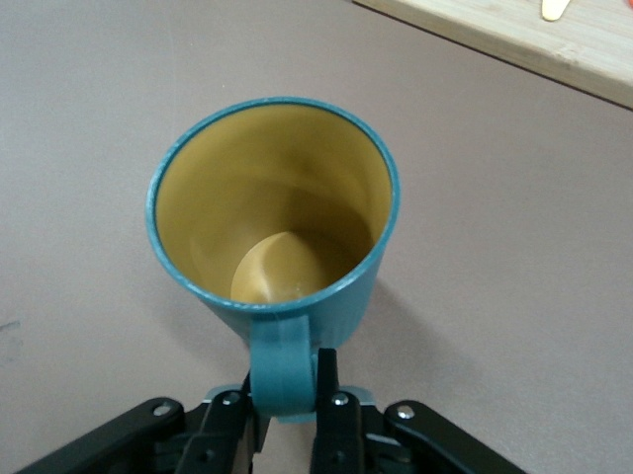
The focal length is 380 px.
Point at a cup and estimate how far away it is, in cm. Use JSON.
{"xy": [271, 207], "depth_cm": 19.4}
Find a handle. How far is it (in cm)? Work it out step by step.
Position in the image: (282, 369)
Edges: (282, 319), (282, 416)
Size in pixels = 416 - 319 = 97 px
Actual size ≈ 2.9 cm
Distance from the camera = focal length · actual size / size in pixels = 380 · 2.9 / 97 = 11.4 cm
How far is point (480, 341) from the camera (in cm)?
19.0
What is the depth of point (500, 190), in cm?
23.0
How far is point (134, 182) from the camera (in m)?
0.261
